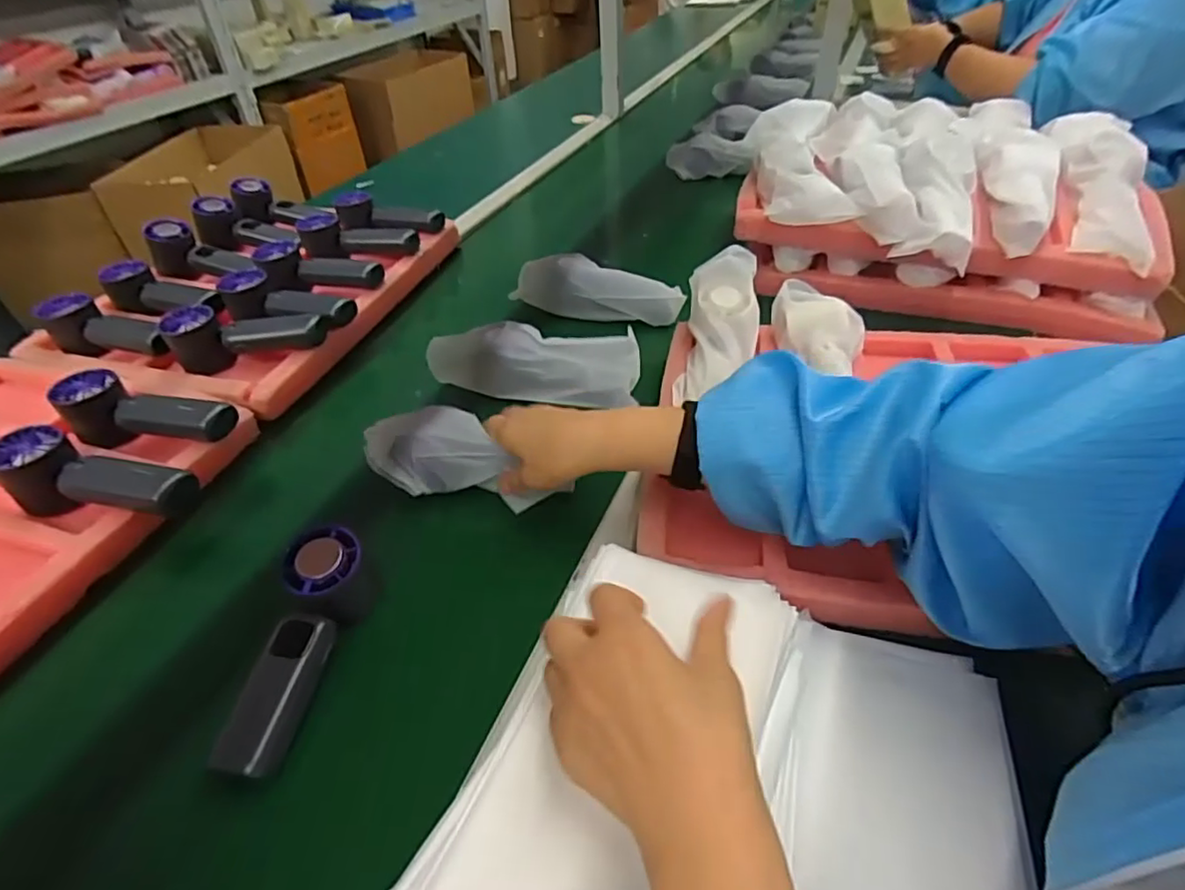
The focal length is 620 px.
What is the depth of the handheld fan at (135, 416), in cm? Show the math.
Opposite edges: (49, 389), (225, 437)
Real span ≈ 16.0 cm
Apparent span = √((225 − 49)² + (437 − 389)²) = 182 px
Distance = focal length × real span ÷ apparent span = 620 × 16.0 ÷ 182 = 54.5 cm
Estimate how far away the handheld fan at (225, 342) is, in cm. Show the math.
Opposite edges: (157, 325), (324, 340)
Real span ≈ 17.4 cm
Apparent span = √((324 − 157)² + (340 − 325)²) = 168 px
Distance = focal length × real span ÷ apparent span = 620 × 17.4 ÷ 168 = 64.2 cm
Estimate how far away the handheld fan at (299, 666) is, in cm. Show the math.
Opposite edges: (347, 528), (252, 780)
Real span ≈ 17.2 cm
Apparent span = √((347 − 252)² + (780 − 528)²) = 269 px
Distance = focal length × real span ÷ apparent span = 620 × 17.2 ÷ 269 = 39.6 cm
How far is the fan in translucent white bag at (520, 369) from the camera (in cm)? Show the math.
Opposite edges: (426, 355), (640, 372)
Real span ≈ 21.5 cm
Apparent span = √((640 − 426)² + (372 − 355)²) = 215 px
Distance = focal length × real span ÷ apparent span = 620 × 21.5 ÷ 215 = 62.0 cm
